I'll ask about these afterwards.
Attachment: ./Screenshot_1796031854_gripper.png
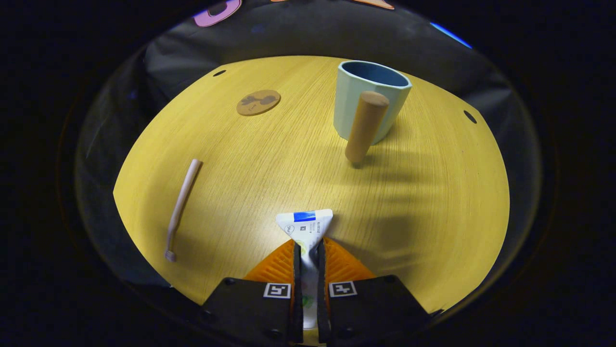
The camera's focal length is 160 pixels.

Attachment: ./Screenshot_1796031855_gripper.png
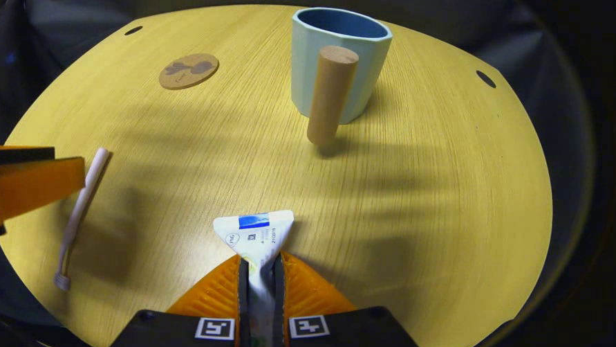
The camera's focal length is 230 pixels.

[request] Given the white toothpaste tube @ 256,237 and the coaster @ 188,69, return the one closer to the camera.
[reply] the white toothpaste tube
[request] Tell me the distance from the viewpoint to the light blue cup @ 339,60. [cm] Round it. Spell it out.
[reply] ten centimetres
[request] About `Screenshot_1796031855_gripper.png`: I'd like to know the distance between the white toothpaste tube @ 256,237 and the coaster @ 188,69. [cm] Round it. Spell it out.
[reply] twenty-four centimetres
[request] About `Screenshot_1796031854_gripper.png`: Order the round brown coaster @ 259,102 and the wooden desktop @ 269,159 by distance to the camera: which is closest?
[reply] the wooden desktop
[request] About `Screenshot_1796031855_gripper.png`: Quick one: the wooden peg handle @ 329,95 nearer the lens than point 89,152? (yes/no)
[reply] yes
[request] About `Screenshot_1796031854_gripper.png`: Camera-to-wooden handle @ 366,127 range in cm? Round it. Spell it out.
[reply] eleven centimetres
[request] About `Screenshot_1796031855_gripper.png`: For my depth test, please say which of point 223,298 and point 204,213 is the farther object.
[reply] point 204,213
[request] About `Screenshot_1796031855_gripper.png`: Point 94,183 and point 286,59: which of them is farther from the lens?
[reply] point 286,59
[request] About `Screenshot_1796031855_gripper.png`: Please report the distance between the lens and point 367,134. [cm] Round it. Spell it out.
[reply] twenty centimetres
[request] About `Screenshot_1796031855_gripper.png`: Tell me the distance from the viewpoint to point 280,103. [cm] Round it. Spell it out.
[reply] twenty-one centimetres
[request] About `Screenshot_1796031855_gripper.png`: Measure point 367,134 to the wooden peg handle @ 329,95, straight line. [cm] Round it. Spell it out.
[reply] nine centimetres
